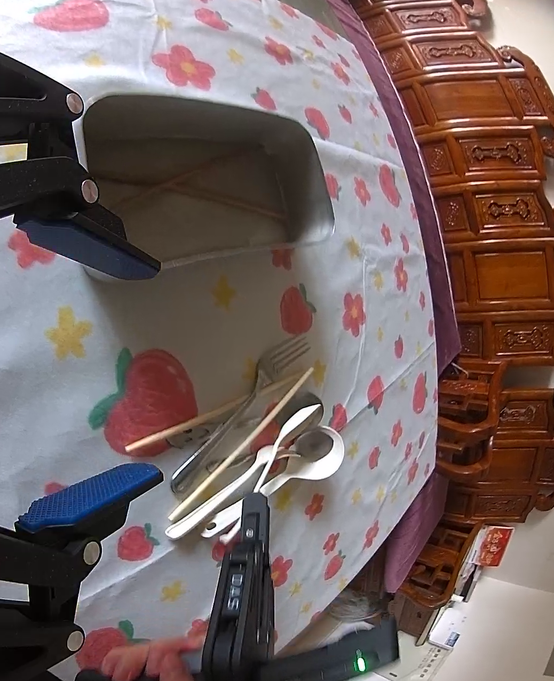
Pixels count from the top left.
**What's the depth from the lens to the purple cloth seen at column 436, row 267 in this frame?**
About 97.8 cm

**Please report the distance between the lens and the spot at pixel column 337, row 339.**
About 38.0 cm

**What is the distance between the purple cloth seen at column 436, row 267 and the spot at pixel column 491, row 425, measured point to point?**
About 53.3 cm

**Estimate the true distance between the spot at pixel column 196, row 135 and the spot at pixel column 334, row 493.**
About 43.0 cm

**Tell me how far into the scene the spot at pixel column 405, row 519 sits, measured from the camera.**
About 86.0 cm

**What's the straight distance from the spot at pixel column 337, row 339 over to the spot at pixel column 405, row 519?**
About 80.6 cm

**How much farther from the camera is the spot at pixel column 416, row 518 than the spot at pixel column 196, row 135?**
About 66.6 cm

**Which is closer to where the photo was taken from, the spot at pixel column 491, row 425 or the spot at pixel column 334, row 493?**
The spot at pixel column 334, row 493

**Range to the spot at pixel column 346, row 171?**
About 40.6 cm

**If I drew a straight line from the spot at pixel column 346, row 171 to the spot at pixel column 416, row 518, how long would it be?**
About 101.6 cm

